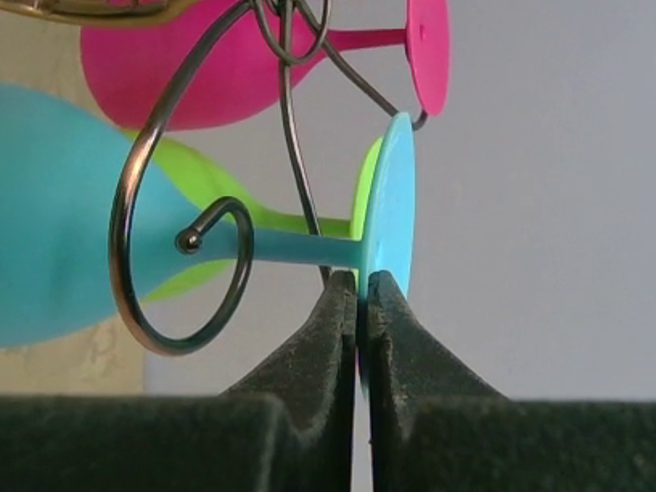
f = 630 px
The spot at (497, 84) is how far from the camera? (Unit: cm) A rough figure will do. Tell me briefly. I'd say 50cm.
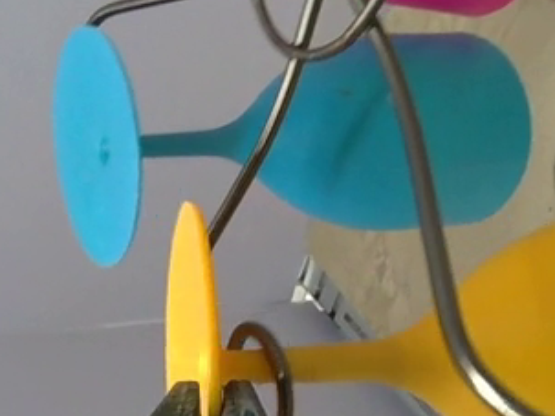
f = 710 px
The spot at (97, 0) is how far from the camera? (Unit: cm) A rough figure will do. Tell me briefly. I'd say 50cm.
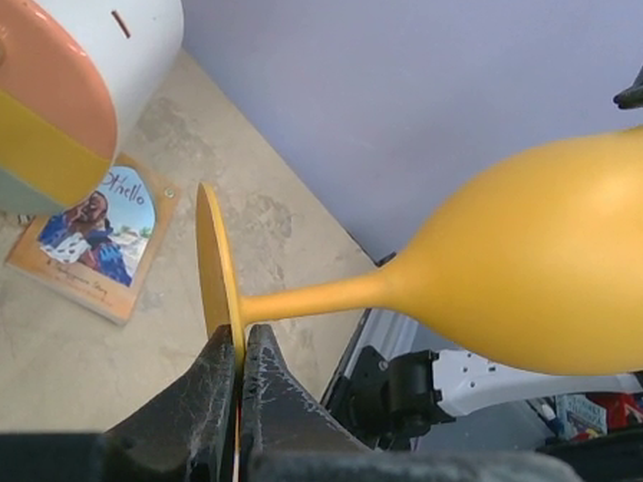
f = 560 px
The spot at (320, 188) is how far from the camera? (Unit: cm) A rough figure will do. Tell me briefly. I'd say 91cm.
